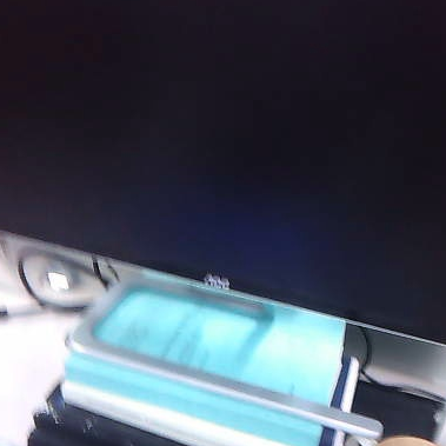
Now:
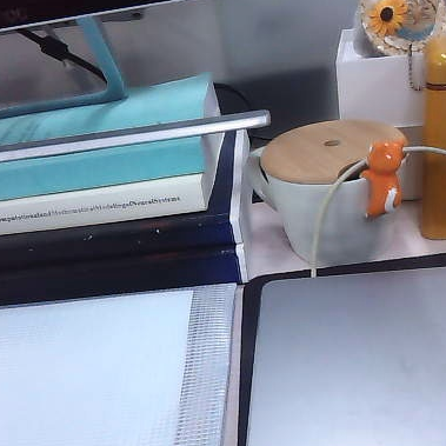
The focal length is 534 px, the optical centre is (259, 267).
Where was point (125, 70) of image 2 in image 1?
hidden
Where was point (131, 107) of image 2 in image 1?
[276, 345]
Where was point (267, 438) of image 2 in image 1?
out of view
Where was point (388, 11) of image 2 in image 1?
out of view
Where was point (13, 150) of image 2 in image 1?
[176, 372]
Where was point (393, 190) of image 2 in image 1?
out of view
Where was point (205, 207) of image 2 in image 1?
out of view
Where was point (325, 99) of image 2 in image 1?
[435, 352]
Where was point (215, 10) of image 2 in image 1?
hidden
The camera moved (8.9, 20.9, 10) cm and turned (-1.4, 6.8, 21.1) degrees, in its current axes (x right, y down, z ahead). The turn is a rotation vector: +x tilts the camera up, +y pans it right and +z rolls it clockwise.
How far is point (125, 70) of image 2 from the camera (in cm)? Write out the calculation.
Same point in image 1: hidden, so can't triangulate
Depth ≈ 58.6 cm
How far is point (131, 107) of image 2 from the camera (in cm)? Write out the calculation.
Same point in image 1: (276, 345)
Lens distortion: small
Without the rotation = (276, 345) rotated by (1.4, -6.8, -21.1) degrees = (239, 332)
Disparity in y = 332 − 107 = 225 px
Pixels from centre = 332 − 267 = 65 px
Depth = (focal length × move down − pixels from centre × move ahead) ÷ disparity = (534 × 20.9 − 65 × 10) ÷ 225 = (11160.6 − 650) ÷ 225 = 10510.6 ÷ 225 = 46.7 cm
